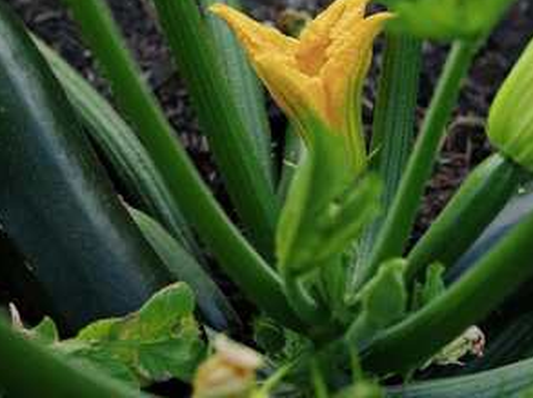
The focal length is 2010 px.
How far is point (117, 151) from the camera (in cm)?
111.2
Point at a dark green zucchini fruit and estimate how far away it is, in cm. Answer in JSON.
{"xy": [33, 159], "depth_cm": 102.8}
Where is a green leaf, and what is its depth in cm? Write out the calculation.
Position in the image: (322, 208)
Opposite edges: (297, 275), (339, 140)
Span in pixels = sqrt((339 - 297)^2 + (275 - 140)^2) = 141 px
Actual span: about 5.7 cm
Depth = focal length * actual span / span in pixels = 2010 * 5.7 / 141 = 81.3 cm
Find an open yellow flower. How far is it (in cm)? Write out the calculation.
Position in the image: (317, 66)
Opposite edges: (221, 4), (364, 164)
Span in pixels = sqrt((364 - 221)^2 + (164 - 4)^2) = 215 px
Actual span: about 10.0 cm
Depth = focal length * actual span / span in pixels = 2010 * 10.0 / 215 = 93.5 cm
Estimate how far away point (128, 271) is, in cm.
101.8
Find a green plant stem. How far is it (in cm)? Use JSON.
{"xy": [393, 109], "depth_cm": 104.9}
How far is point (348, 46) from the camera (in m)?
0.93
